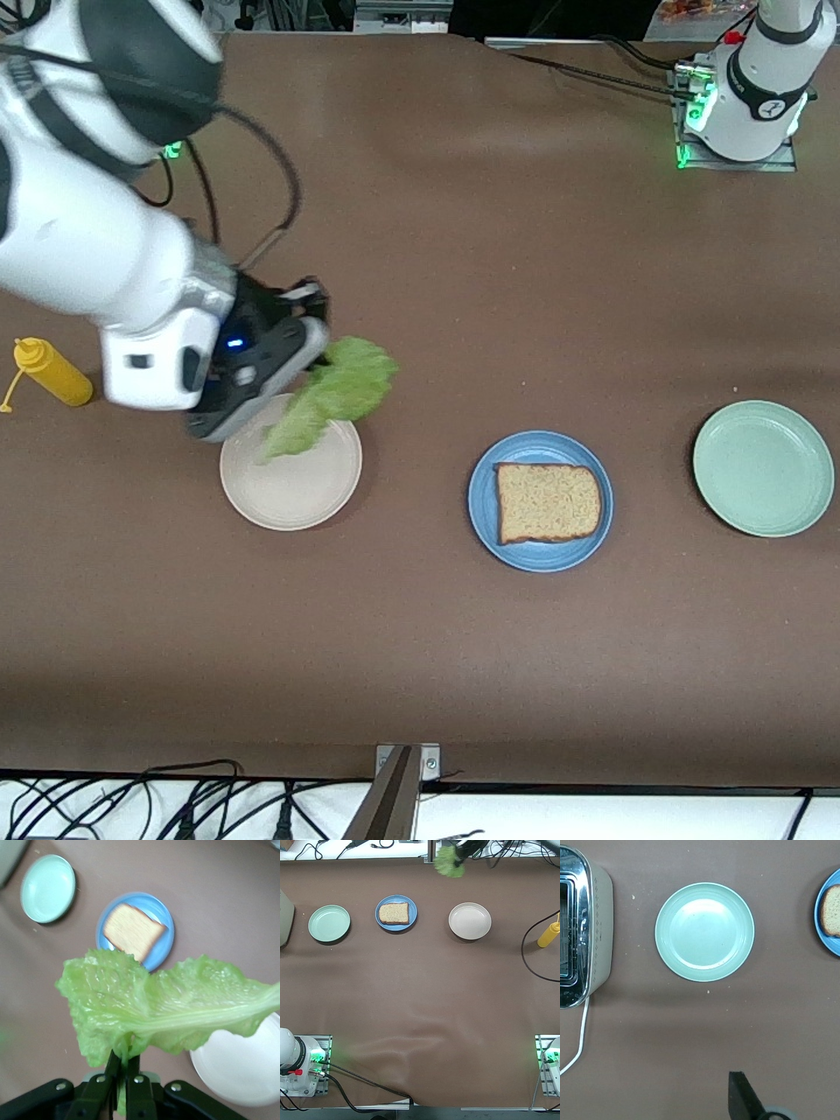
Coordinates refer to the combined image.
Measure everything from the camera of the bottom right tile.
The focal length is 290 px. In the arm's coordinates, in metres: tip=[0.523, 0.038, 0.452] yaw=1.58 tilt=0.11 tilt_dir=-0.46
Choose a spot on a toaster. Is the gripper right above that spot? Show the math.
Toaster: at (596, 927)
Where the gripper would land: (667, 959)
Error right in the image ≈ -0.107 m
Error up in the image ≈ 0.073 m
Image right, in the arm's axes = (cos(yaw), sin(yaw)) = (cos(1.58), sin(1.58)) = (-0.009, 1.000)
Image up, in the arm's axes = (-sin(yaw), cos(yaw)) = (-1.000, -0.009)
Move = error right × image right + error up × image up = -0.107 × (-0.009, 1.000) + 0.073 × (-1.000, -0.009) = (-0.072, -0.108) m
Target = tip + move = (0.523, 0.038) + (-0.072, -0.108) = (0.451, -0.070) m
Distance to move = √((-0.072)² + (-0.108)²) = 0.130 m
Lined up (within 0.02 m)? 0.130 ≥ 0.02, so no
